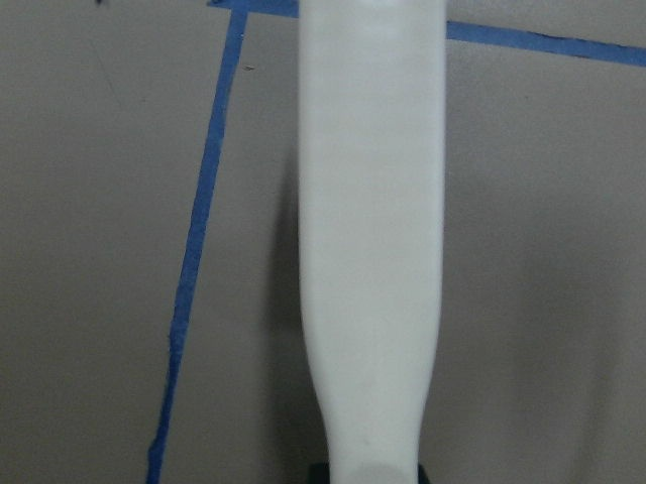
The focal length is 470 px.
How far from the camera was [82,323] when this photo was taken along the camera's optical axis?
0.888 feet

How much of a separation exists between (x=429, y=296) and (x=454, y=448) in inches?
6.72

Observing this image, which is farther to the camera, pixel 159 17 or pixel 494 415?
pixel 159 17

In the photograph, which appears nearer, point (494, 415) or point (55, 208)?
point (494, 415)

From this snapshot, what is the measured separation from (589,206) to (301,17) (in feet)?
0.67

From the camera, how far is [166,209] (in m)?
0.27

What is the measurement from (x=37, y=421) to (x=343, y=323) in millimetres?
243

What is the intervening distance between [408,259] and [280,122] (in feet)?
0.56

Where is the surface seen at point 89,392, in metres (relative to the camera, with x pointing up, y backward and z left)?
(-0.088, -0.269, 0.135)

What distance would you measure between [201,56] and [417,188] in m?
0.20

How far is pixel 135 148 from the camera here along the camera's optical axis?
0.892 ft

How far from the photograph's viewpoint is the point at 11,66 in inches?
10.97

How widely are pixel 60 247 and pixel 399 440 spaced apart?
0.24 metres

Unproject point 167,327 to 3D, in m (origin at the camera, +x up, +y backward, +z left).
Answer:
(-0.050, -0.267, 0.090)

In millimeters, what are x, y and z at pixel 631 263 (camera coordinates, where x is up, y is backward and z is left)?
(-12, -250, -165)

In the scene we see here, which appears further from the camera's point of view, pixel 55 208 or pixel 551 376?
pixel 55 208

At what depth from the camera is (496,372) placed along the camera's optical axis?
0.25m

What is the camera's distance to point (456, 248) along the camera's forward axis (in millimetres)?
257

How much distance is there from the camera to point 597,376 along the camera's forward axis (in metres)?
0.25

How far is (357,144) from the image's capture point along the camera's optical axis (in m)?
0.12

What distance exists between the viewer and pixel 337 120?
0.12 meters
